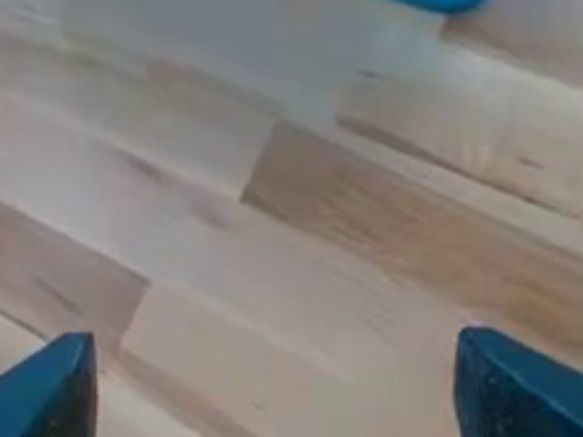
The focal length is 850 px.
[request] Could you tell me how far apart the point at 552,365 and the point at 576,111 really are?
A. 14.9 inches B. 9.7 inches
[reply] B
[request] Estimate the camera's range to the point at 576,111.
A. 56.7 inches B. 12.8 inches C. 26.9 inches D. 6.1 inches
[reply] B
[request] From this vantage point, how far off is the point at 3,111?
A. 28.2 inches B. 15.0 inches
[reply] B
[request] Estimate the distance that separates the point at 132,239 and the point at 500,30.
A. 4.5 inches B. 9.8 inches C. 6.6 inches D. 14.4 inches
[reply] C
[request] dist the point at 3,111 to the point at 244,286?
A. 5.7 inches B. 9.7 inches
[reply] A
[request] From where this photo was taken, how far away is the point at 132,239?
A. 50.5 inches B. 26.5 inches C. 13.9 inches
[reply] C
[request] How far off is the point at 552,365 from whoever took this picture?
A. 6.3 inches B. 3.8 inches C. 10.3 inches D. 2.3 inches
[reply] B
